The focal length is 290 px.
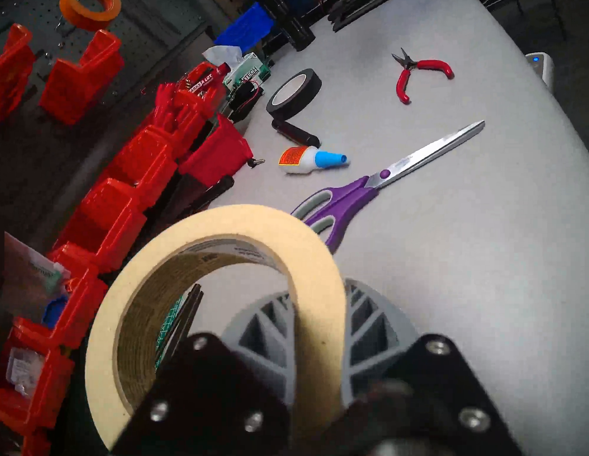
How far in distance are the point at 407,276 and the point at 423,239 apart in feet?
0.10

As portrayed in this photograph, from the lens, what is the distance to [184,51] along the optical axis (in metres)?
0.74

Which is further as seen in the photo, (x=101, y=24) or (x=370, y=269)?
(x=101, y=24)

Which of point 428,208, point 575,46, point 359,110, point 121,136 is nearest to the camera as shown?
point 428,208

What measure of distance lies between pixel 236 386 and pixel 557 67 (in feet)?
5.95

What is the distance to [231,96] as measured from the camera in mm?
699

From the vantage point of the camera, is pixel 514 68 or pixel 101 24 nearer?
pixel 514 68

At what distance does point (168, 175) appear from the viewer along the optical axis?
0.44 meters

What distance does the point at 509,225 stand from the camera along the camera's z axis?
0.523 feet

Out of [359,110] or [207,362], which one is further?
[359,110]

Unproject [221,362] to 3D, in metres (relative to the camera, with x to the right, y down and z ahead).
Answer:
(-0.020, 0.037, 0.078)

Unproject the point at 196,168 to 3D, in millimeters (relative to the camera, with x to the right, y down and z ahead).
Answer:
(-164, -98, 476)

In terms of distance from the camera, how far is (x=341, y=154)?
29.4 cm

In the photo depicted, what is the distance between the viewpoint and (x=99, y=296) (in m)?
0.34

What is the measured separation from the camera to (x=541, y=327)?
0.12 m

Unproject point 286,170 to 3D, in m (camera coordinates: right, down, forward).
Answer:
(-0.011, -0.073, 0.365)

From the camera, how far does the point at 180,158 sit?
471 mm

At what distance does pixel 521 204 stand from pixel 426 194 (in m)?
0.07

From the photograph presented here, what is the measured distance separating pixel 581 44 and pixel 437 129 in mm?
1752

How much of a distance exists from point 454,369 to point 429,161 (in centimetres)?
19.9

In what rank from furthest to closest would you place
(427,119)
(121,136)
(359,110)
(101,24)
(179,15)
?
(179,15)
(121,136)
(101,24)
(359,110)
(427,119)

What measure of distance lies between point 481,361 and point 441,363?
0.09 metres

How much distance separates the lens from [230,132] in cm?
49.7
